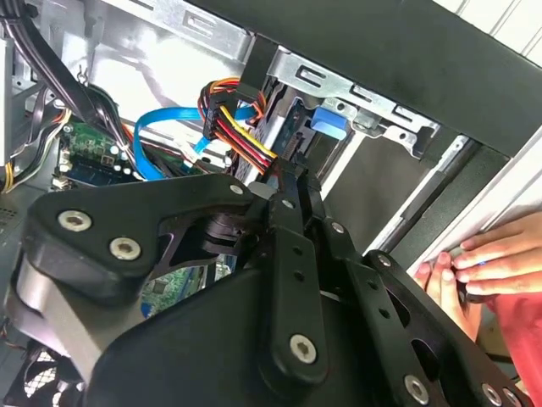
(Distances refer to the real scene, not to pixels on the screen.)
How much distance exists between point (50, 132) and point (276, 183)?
0.840 ft

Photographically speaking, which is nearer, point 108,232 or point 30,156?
point 108,232

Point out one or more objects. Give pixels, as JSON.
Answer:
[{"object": "coloured power cables", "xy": [241, 131]}]

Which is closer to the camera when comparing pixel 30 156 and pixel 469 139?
pixel 469 139

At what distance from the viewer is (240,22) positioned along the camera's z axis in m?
0.121

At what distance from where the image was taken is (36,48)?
0.163 meters

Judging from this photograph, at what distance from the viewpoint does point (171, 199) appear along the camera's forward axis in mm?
94

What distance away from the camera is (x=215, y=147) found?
0.335 m

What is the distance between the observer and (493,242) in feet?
1.308

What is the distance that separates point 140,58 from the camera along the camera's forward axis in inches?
11.38

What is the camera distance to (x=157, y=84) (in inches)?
11.90

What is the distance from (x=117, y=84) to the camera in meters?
0.300

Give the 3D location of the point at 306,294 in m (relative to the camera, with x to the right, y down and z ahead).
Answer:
(0.009, 0.022, 0.079)

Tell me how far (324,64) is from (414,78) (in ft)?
0.124

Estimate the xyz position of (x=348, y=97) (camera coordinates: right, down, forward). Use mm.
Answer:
(34, -44, 144)

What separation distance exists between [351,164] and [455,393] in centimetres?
23.1

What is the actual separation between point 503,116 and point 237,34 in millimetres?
120

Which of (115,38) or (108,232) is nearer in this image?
(108,232)
